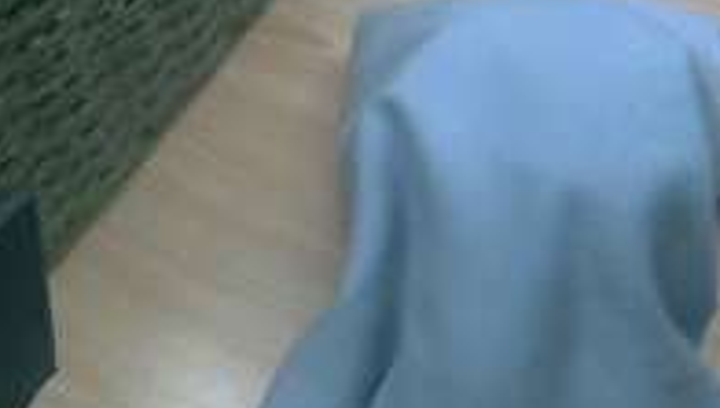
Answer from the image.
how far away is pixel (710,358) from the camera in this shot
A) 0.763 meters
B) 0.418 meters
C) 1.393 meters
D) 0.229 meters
D
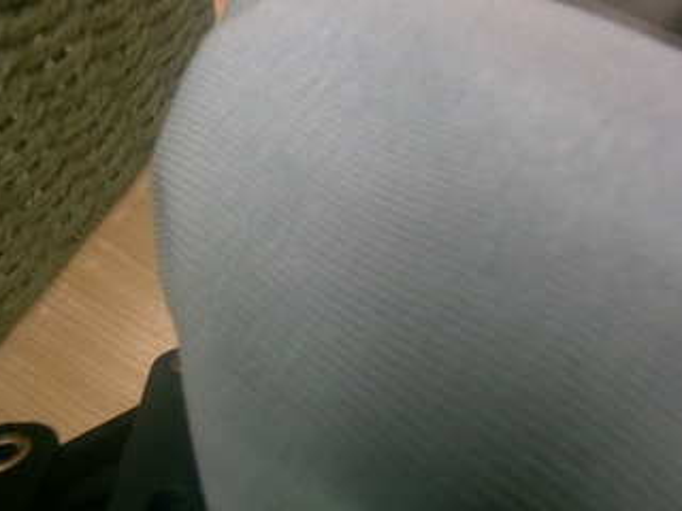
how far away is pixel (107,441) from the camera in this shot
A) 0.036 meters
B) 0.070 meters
B
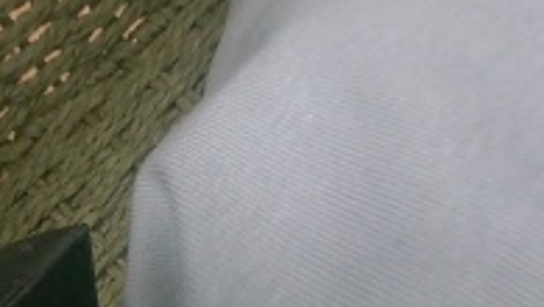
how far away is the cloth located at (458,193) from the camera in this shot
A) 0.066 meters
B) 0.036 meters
A
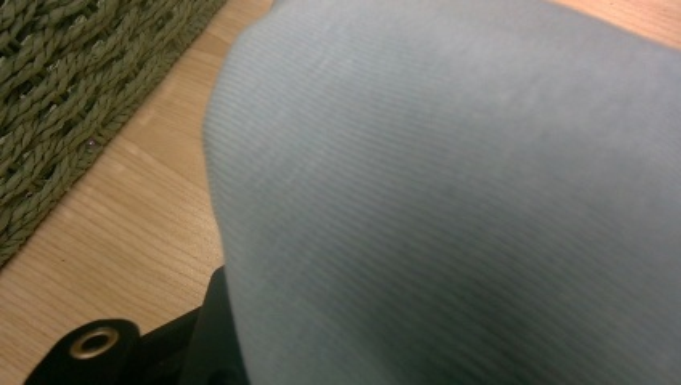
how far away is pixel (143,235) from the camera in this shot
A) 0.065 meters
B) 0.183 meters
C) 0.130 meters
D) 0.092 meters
C
